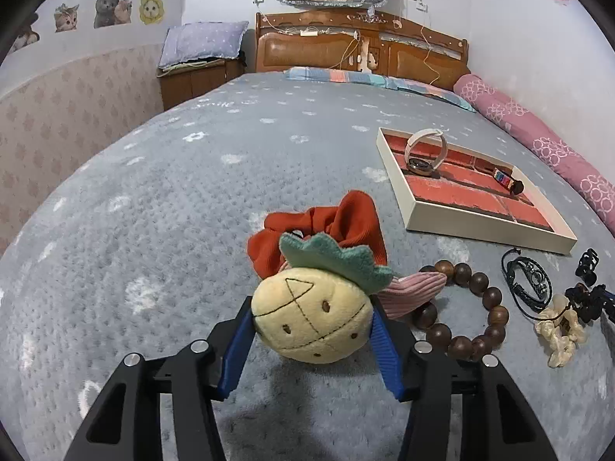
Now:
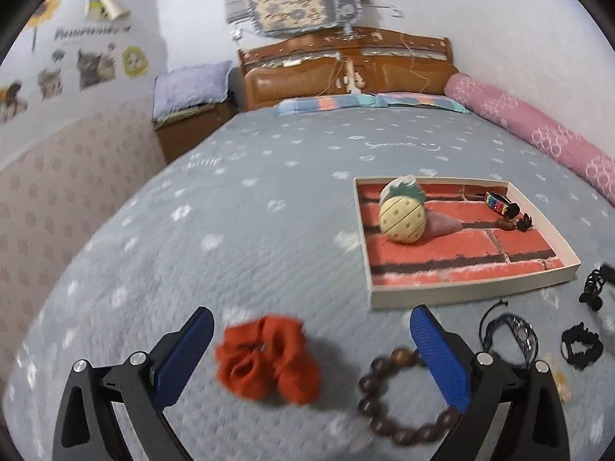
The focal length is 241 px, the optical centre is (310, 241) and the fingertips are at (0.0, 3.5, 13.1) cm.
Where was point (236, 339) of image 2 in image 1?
[284, 222]
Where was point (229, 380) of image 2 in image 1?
[276, 267]
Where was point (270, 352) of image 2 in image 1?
[336, 229]
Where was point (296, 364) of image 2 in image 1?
[369, 239]
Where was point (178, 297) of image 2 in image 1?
[193, 200]
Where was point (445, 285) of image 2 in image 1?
[476, 214]
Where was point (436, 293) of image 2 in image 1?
[467, 222]
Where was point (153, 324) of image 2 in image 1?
[159, 226]
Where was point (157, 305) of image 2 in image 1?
[167, 208]
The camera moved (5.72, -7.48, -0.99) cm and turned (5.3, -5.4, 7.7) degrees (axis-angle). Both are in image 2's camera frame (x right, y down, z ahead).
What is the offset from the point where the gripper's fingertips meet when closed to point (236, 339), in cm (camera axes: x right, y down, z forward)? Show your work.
In image 1: (284, 222)
Lens distortion: too large to triangulate
Depth by eye ≈ 17.6 cm
Right of the camera ≈ -6.0 cm
Down from the camera ≈ 7.9 cm
Offset = (right, down, depth) - fingertips = (-6.0, 7.9, 17.6) - (0.0, 3.5, 13.1) = (-6.0, 4.4, 4.5) cm
Between the fingers? no
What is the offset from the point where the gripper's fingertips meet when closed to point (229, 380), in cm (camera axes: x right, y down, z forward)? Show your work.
In image 1: (276, 267)
Lens distortion: too large to triangulate
Depth by eye ≈ 15.4 cm
Right of the camera ≈ -6.2 cm
Down from the camera ≈ 10.6 cm
Offset = (right, down, depth) - fingertips = (-6.2, 10.6, 15.4) - (0.0, 3.5, 13.1) = (-6.2, 7.1, 2.3) cm
Between the fingers? no
